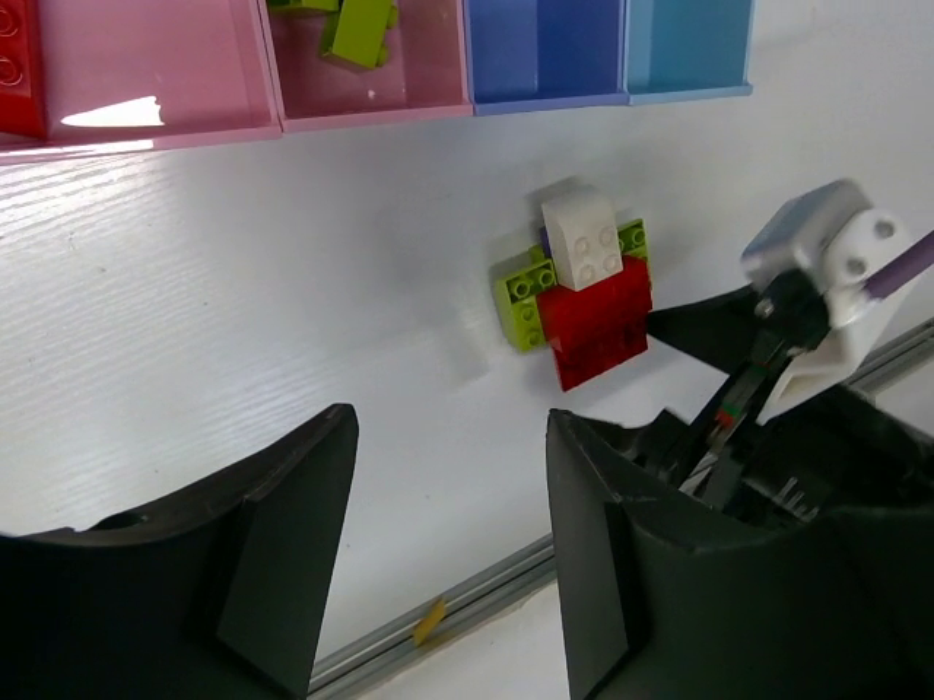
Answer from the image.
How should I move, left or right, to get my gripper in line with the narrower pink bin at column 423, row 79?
I'm going with left.
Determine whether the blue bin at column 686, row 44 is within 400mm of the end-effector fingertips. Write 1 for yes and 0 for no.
1
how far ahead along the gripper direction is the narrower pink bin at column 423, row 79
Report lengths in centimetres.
Approximately 17.7cm.
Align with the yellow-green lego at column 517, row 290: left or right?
Confirmed: right.
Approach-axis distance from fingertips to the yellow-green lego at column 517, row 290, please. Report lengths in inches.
Close to 6.3in.
